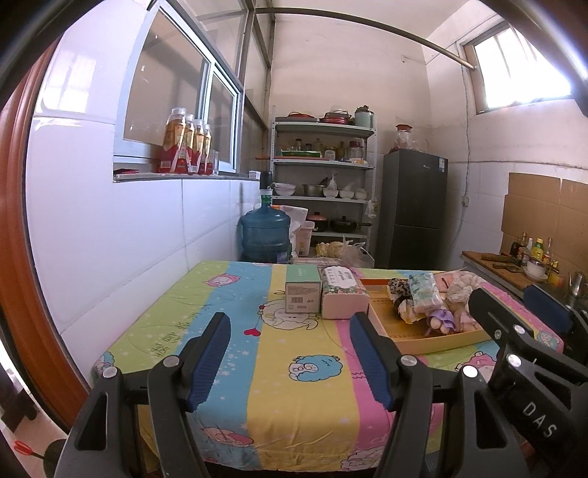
From where the picture was taken, the spot at pixel (331, 238) is about 2242mm away.
Relative to the camera, the spot at pixel (116, 228) sits at a depth of 303mm.
The z-distance from the camera to the spot at pixel (240, 194) is 1134mm.
